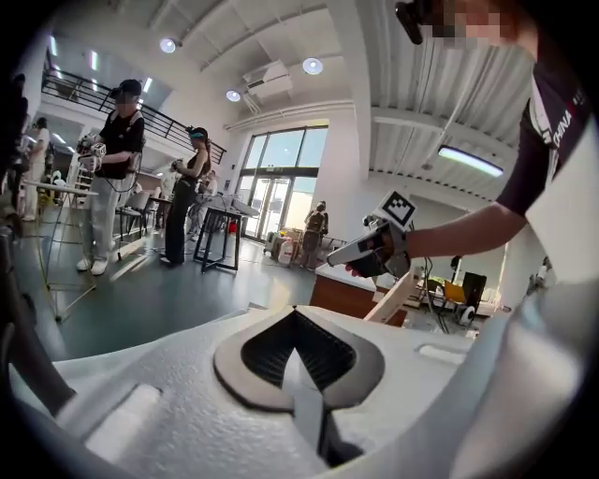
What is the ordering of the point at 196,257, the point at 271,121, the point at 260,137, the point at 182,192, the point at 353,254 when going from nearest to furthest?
the point at 353,254
the point at 182,192
the point at 196,257
the point at 271,121
the point at 260,137

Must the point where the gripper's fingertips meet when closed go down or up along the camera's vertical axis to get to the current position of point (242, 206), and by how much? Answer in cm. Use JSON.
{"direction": "up", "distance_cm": 42.5}

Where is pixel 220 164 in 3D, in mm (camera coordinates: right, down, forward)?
(-3401, -3262, 5539)

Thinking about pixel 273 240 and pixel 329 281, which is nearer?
pixel 329 281

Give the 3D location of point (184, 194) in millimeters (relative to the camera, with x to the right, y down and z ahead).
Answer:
(-1185, -453, 1252)

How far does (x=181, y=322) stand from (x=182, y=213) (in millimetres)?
1147

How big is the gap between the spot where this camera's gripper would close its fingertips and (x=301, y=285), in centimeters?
193.8

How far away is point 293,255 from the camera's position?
10.253ft

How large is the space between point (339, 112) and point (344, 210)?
323.2 centimetres

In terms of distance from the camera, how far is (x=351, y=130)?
333.2cm

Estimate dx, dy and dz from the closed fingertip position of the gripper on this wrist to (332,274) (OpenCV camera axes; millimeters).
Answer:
(245, 211, 836)

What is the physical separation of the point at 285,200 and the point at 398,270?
14.600ft

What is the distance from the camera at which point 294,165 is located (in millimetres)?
4458

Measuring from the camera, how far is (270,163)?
4.87 metres

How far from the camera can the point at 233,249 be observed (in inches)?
114.32

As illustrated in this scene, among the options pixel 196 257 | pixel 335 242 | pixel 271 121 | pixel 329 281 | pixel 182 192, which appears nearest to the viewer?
pixel 329 281

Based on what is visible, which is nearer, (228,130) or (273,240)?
(273,240)

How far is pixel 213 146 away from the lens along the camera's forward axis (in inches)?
196.51

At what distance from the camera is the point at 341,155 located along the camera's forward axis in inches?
135.56

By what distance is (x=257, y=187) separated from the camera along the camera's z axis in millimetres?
4998

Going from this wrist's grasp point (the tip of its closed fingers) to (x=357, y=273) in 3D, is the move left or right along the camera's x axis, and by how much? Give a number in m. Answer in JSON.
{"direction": "right", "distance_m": 0.120}

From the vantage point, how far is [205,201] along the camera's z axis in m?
1.37

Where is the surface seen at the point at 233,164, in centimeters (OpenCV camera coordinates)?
(-258.7, -300.1, 522.5)

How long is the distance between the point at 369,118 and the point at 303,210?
3009 millimetres

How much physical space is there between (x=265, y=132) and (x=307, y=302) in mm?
6398

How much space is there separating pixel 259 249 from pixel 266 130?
4832 mm

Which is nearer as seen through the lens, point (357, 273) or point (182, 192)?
point (357, 273)
